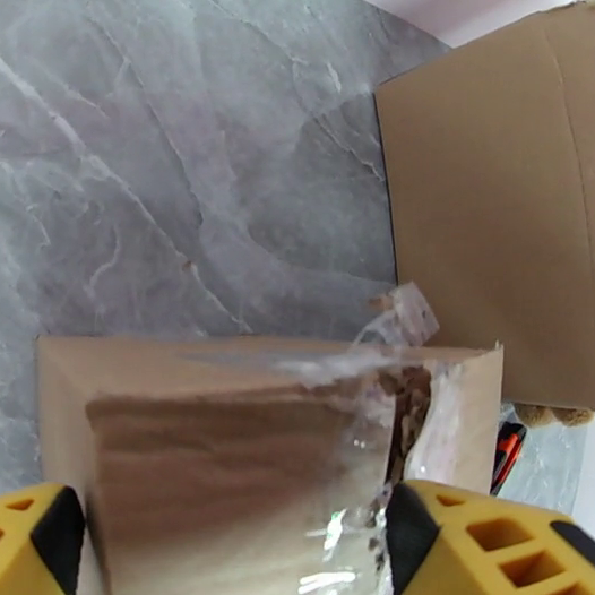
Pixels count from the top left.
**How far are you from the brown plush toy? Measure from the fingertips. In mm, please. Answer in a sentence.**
Right now, the brown plush toy is 388 millimetres from the gripper tips.

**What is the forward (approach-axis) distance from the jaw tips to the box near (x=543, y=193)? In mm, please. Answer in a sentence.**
Only counting the approach direction, the box near (x=543, y=193) is forward of the fingertip plane by 162 millimetres.

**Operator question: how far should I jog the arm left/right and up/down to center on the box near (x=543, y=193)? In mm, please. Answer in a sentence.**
The in-plane displacement between the gripper axis and the box near (x=543, y=193) amounts to 171 millimetres right and 21 millimetres up.

